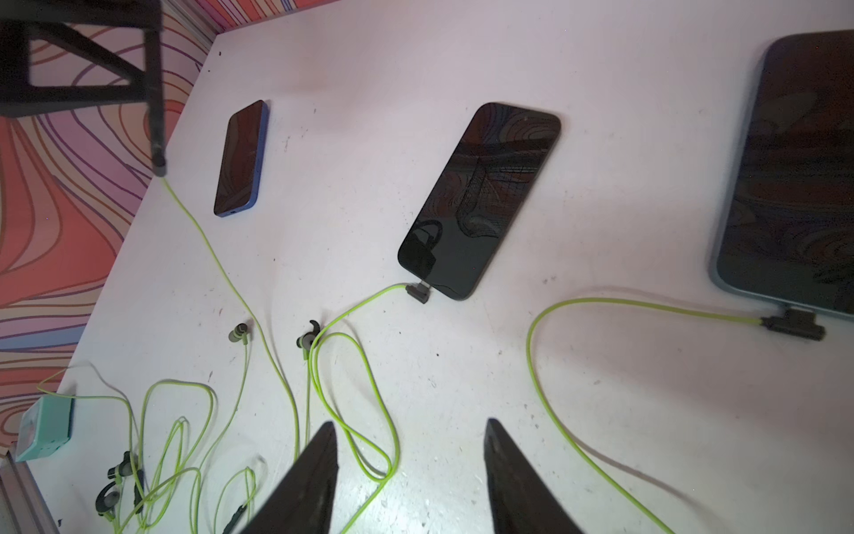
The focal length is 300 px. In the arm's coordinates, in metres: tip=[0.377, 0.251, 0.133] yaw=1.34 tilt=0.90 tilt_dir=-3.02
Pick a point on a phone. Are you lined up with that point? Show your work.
Phone: pixel (485, 182)
Spot straight below the gripper: (486, 412)
Error right in the image ~ 0.014 m
Error up in the image ~ 0.156 m
Image right, in the arm's axes = (cos(yaw), sin(yaw)) = (cos(1.34), sin(1.34)) = (0.229, 0.973)
Image up, in the arm's axes = (-sin(yaw), cos(yaw)) = (-0.973, 0.229)
Move = error right * image right + error up * image up = 0.014 * (0.229, 0.973) + 0.156 * (-0.973, 0.229) = (-0.149, 0.049) m
Goal = tip + move = (0.377, 0.251) + (-0.149, 0.049) = (0.228, 0.300) m
Distance to move = sqrt((-0.149)**2 + 0.049**2) = 0.157 m
Lined up (within 0.02 m)? 0.157 >= 0.02, so no
